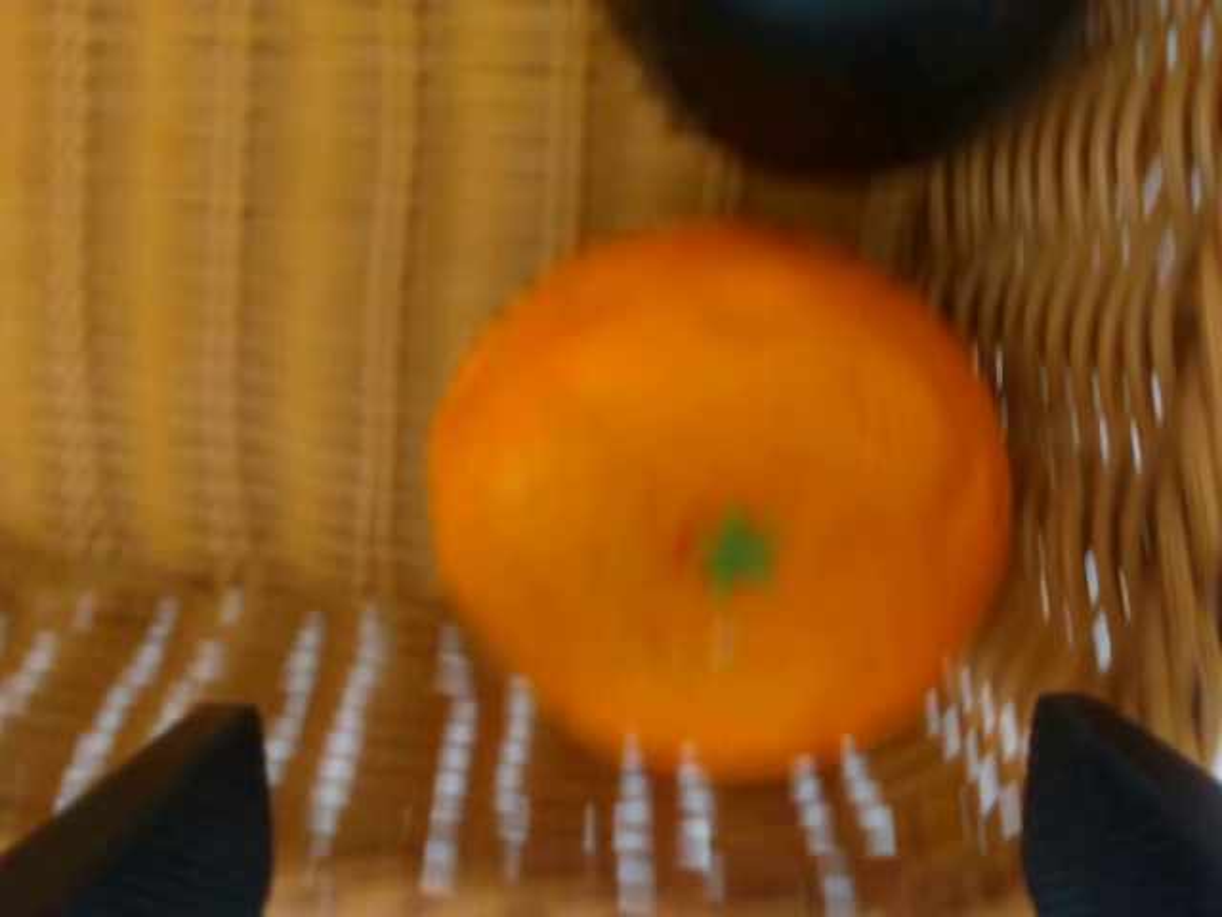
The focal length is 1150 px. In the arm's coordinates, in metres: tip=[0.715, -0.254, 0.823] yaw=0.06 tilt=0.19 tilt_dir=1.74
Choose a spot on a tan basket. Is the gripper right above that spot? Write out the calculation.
Tan basket: at (260, 123)
Going straight down, the gripper lands at: (643, 545)
Error right in the image ≈ -0.063 m
Error up in the image ≈ 0.072 m
Image right, in the arm's axes = (cos(yaw), sin(yaw)) = (cos(0.06), sin(0.06)) = (0.998, 0.060)
Image up, in the arm's axes = (-sin(yaw), cos(yaw)) = (-0.060, 0.998)
Move = error right · image right + error up · image up = -0.063 · (0.998, 0.060) + 0.072 · (-0.060, 0.998) = (-0.067, 0.068) m
Target = tip + move = (0.715, -0.254) + (-0.067, 0.068) = (0.648, -0.186) m
Distance to move = √((-0.067)² + 0.068²) = 0.095 m
Lined up (within 0.02 m)? 0.095 ≥ 0.02, so no
